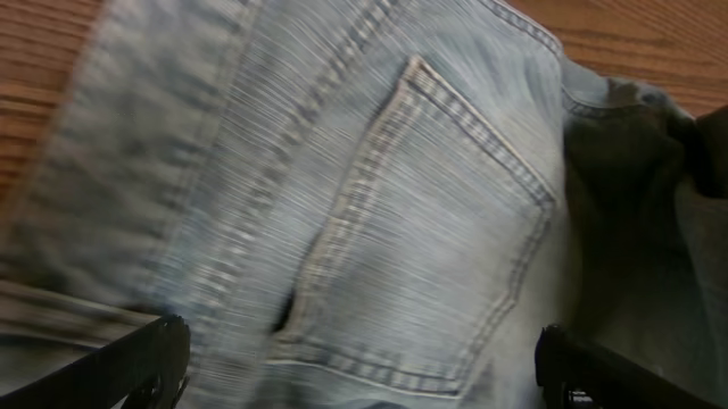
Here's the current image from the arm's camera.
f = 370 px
**Question:** What is the forward (approach-axis) distance from the jaw tips to the stitched back pocket at (415, 265)? In metres, please.
**Answer:** approximately 0.082 m

**Question:** Compute the left/right, up/down and forward/back components of the move to the denim at (345, 177), in the hand frame. In metres, please.
**Answer:** left 0.009 m, then up 0.008 m, then forward 0.089 m

**Question:** State whether the stitched back pocket at (415, 265) appears left or right of the gripper.
**Answer:** right

